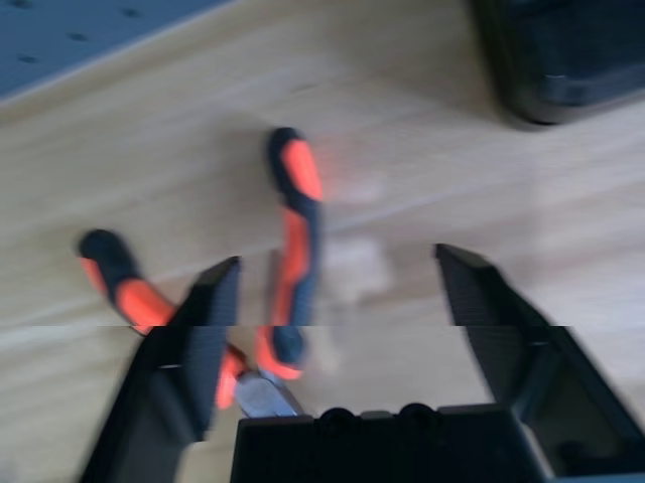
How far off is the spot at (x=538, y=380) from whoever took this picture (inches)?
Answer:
Around 3.2 in
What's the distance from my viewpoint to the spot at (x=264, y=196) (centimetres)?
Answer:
Around 16.8 cm
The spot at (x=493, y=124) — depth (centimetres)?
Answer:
Around 15.3 cm
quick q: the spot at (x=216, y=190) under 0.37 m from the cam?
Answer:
Yes
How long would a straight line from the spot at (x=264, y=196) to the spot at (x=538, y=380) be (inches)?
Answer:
Around 4.7 in
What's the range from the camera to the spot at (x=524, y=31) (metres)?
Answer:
Around 0.125 m
